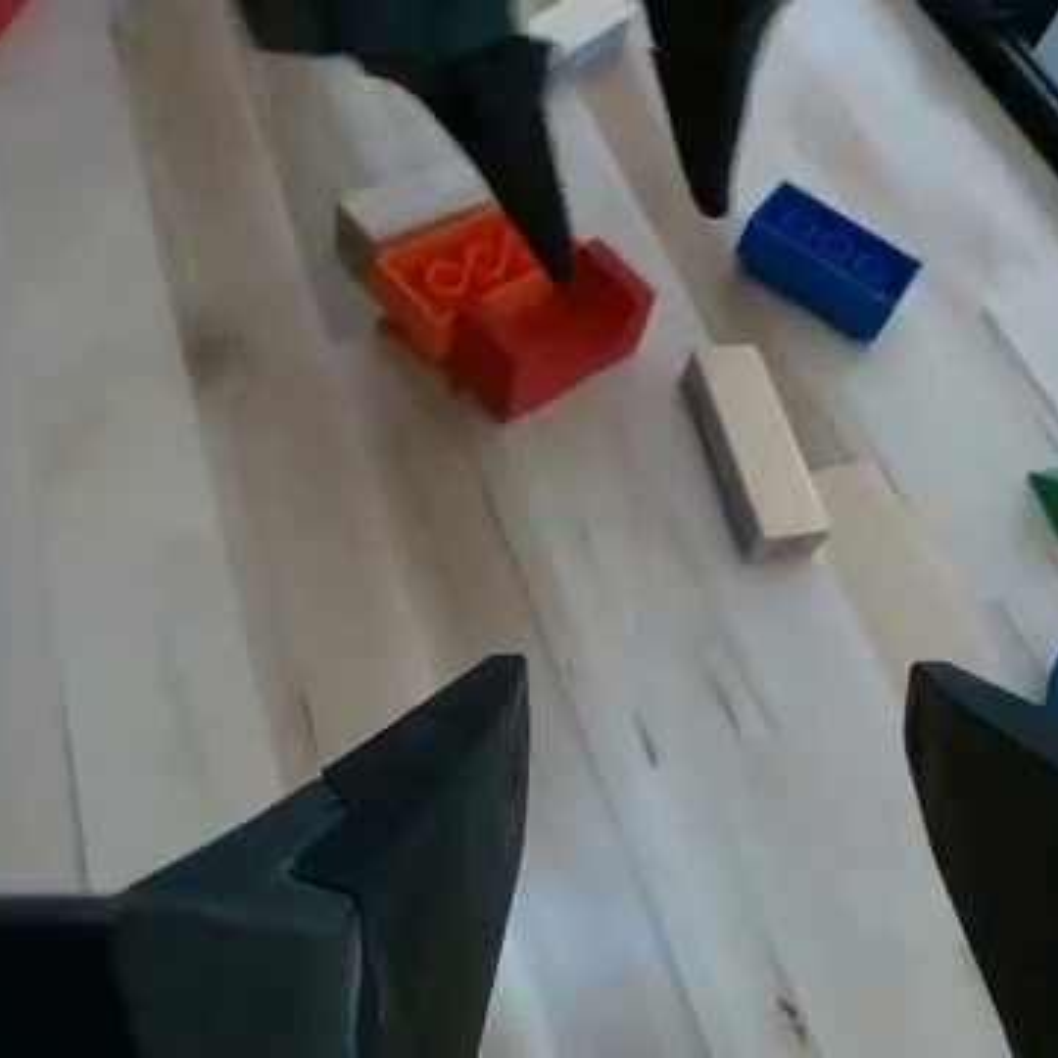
Should I tell a person facing the camera to turn to their left from the orange block located at (462, 260) to find the blue block located at (815, 254)?
A: no
B: yes

B

Scanning sideways across the image, starting from which edge, right or left, would the blue block located at (815, 254) turn up sooner?
A: right
B: left

A

